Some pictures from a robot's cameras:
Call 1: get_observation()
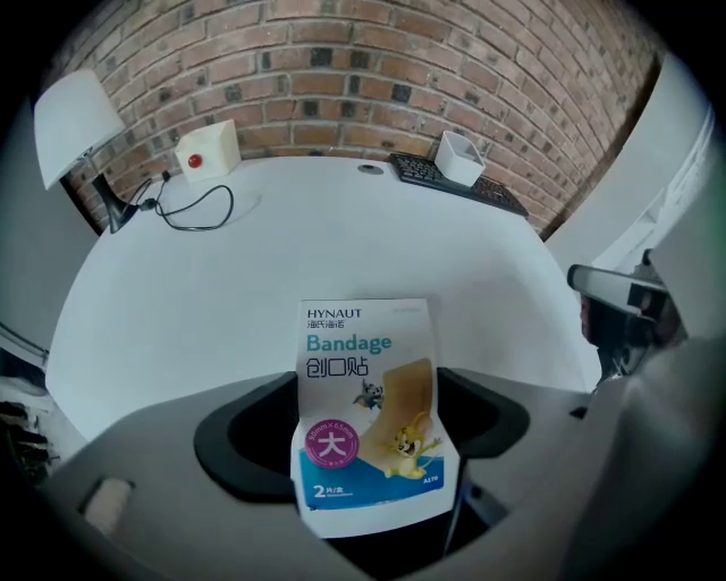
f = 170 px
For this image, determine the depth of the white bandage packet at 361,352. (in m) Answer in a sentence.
Relative to the camera, the white bandage packet at 361,352 sits at a depth of 0.102 m.
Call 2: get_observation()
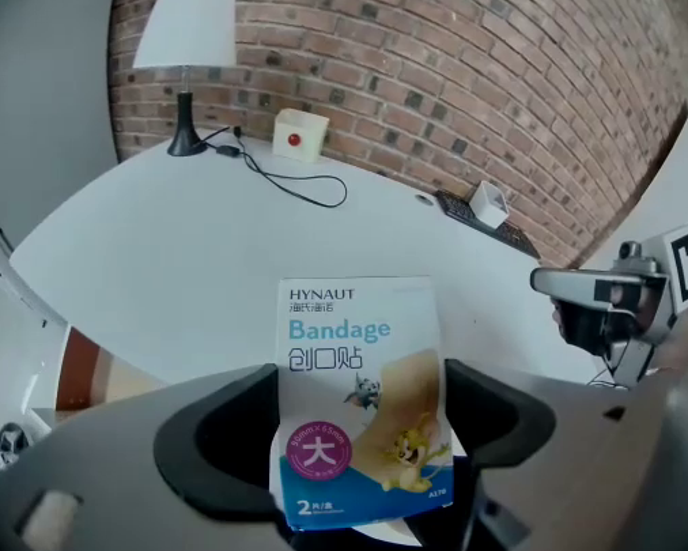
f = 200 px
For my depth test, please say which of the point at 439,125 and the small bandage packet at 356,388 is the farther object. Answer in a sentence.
Of the pair the point at 439,125 and the small bandage packet at 356,388, the one farther out is the point at 439,125.
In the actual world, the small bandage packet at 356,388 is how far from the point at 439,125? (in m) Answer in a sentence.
In the real scene, the small bandage packet at 356,388 and the point at 439,125 are separated by 0.643 m, point to point.
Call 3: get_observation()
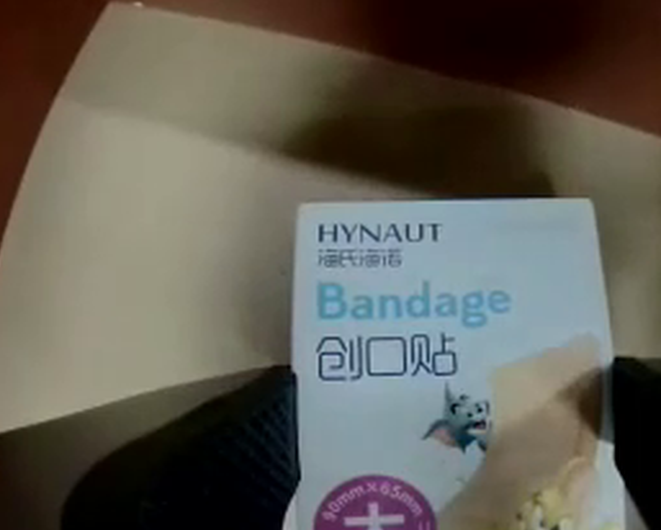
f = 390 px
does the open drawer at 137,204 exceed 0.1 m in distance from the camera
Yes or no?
yes
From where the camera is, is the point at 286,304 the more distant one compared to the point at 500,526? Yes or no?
yes
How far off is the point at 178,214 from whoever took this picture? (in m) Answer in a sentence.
The camera sees the point at 178,214 at a depth of 0.139 m.
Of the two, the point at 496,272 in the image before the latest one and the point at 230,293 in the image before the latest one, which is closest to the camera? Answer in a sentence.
In the depth comparison of the point at 496,272 in the image before the latest one and the point at 230,293 in the image before the latest one, the closer one is the point at 230,293 in the image before the latest one.
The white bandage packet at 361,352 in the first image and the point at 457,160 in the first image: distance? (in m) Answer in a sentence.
Going straight from the white bandage packet at 361,352 in the first image to the point at 457,160 in the first image covers 0.435 m.
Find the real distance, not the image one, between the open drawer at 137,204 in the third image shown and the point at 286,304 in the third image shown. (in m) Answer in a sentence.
distance from the open drawer at 137,204 in the third image shown to the point at 286,304 in the third image shown is roughly 0.065 m
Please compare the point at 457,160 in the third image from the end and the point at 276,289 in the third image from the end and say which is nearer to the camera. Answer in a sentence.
Checking the point at 457,160 in the third image from the end against the point at 276,289 in the third image from the end, the one with less depth is the point at 276,289 in the third image from the end.
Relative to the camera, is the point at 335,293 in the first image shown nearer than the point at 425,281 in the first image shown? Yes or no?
yes
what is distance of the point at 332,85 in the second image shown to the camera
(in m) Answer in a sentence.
Along the camera's viewing axis, the point at 332,85 in the second image shown is 0.408 m out.
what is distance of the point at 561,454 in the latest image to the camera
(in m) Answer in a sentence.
The point at 561,454 in the latest image lies at roughly 0.080 m from the camera.
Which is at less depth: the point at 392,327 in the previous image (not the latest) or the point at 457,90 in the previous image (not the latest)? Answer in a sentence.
Between the point at 392,327 in the previous image (not the latest) and the point at 457,90 in the previous image (not the latest), the one closer to the camera is the point at 392,327 in the previous image (not the latest).
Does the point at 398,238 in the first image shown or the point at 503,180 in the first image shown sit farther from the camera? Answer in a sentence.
Comparing how far the point at 398,238 in the first image shown and the point at 503,180 in the first image shown are from the camera, the farther is the point at 503,180 in the first image shown.
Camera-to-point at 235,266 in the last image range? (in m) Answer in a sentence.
The point at 235,266 in the last image lies at roughly 0.136 m from the camera.
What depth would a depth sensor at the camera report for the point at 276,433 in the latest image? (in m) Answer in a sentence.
Along the camera's viewing axis, the point at 276,433 in the latest image is 0.084 m out.
